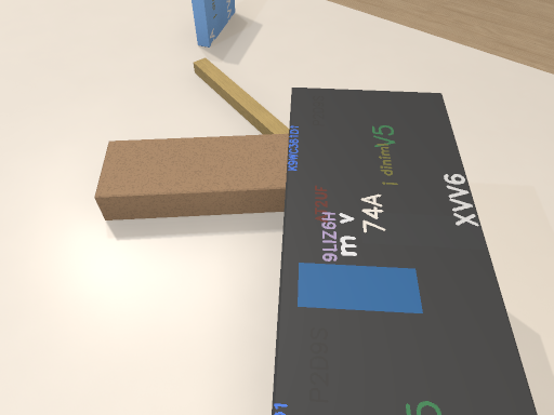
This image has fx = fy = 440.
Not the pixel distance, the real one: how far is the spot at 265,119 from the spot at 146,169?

0.10 m.

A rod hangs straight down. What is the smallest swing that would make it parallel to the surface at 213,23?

0 degrees.

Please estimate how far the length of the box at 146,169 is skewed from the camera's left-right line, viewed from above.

4 degrees.

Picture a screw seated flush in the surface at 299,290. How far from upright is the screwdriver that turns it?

0 degrees.

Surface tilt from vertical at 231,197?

0 degrees.

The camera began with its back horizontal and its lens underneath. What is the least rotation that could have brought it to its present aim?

40 degrees.

